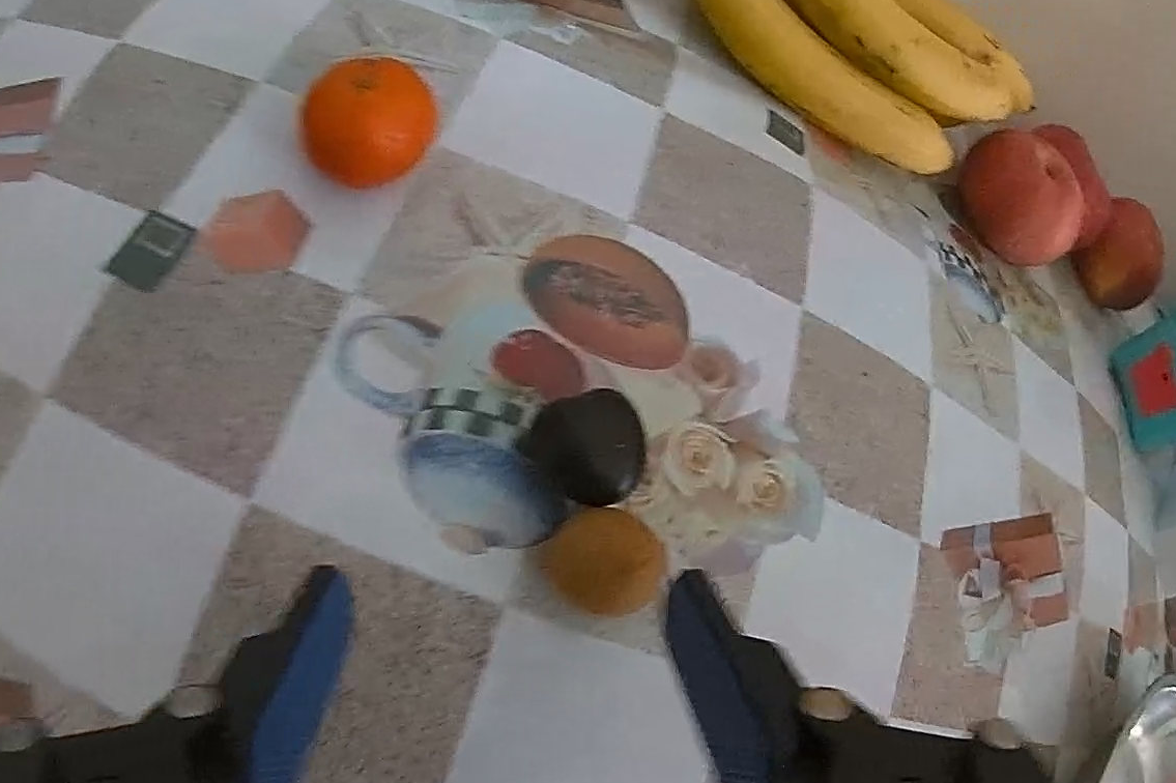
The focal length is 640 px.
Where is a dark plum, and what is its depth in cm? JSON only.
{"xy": [589, 446], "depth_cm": 14.4}
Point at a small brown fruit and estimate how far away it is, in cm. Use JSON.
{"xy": [604, 560], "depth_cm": 13.6}
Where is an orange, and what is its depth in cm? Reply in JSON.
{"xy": [369, 120], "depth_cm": 15.4}
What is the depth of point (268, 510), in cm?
14.3
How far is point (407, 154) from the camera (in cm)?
16.6
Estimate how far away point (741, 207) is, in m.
0.208
